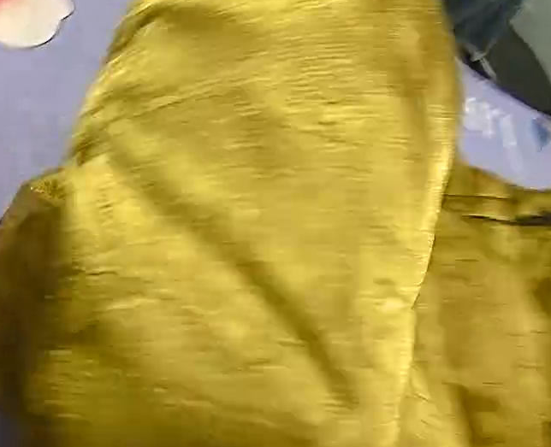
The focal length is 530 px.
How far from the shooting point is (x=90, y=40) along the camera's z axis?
0.952 ft

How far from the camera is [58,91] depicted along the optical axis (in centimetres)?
26.5

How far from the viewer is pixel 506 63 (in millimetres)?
1090

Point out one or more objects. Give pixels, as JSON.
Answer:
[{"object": "gold jacket", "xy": [280, 232]}]

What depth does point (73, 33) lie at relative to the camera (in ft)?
0.938

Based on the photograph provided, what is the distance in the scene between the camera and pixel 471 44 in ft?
3.285

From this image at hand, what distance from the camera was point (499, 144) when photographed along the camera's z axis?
0.500 m
